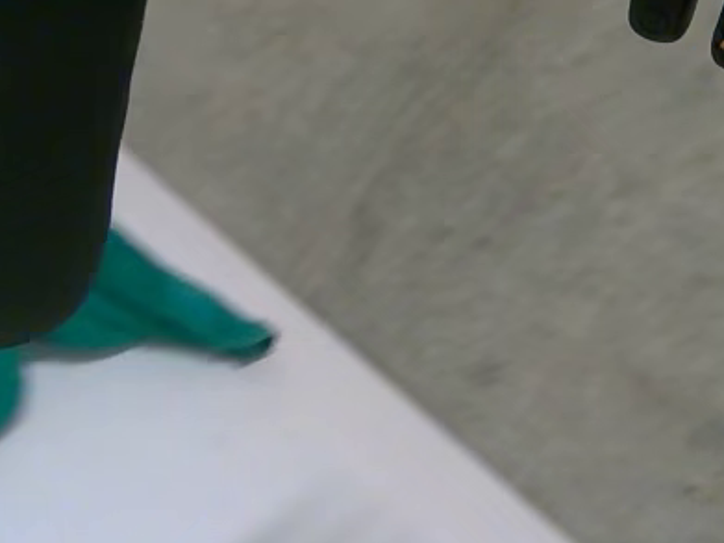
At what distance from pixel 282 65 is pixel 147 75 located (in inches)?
6.67

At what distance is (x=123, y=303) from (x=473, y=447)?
0.35 metres

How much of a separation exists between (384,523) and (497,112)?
0.37m

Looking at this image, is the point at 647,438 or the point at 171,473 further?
the point at 647,438

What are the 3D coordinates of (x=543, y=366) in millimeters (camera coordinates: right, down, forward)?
(167, 87, 662)

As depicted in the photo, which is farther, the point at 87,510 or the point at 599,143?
the point at 599,143

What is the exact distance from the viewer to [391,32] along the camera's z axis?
697 mm

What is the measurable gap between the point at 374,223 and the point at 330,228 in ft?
0.16

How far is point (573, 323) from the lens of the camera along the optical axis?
2.125ft

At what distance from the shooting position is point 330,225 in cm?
74.0

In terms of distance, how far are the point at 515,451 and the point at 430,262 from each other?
0.19 m

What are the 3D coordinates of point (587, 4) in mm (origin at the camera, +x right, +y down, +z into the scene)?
(200, -236, 618)

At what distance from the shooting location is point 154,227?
2.345 ft

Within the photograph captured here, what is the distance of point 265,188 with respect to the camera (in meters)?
0.77

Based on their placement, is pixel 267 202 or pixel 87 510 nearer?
pixel 87 510

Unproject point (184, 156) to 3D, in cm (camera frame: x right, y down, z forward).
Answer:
(-18.9, -12.4, 80.4)

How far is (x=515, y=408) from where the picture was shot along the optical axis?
2.216 ft

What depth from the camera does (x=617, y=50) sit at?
611mm

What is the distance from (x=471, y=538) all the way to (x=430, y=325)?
206 millimetres

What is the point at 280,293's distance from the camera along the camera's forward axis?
2.466 ft

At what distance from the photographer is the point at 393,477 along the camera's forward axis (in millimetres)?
582
